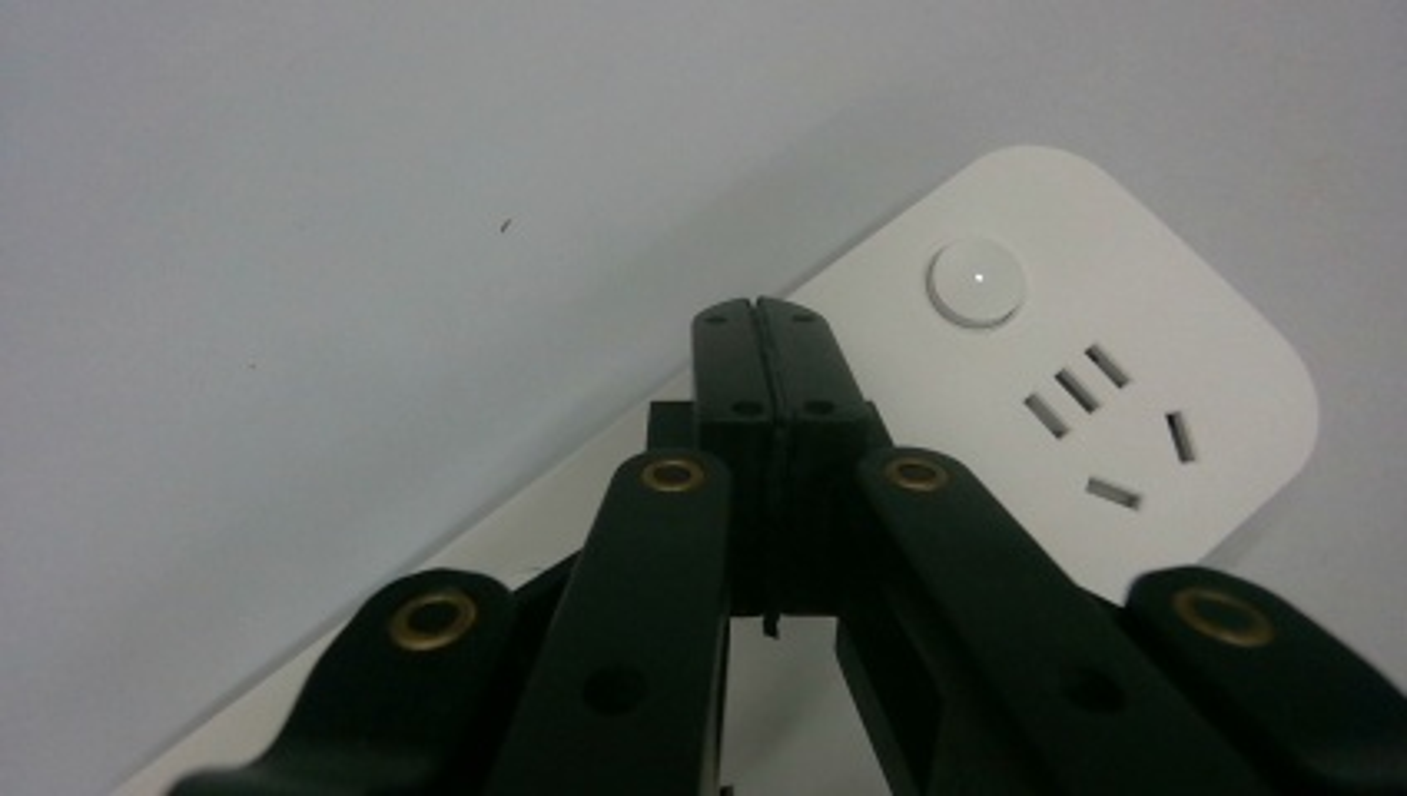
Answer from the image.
**Teleop here, how wide is the round button so I can set the jaws?**
1.5 centimetres

**Looking at this photo, what's the depth of the round button?**
11.2 centimetres

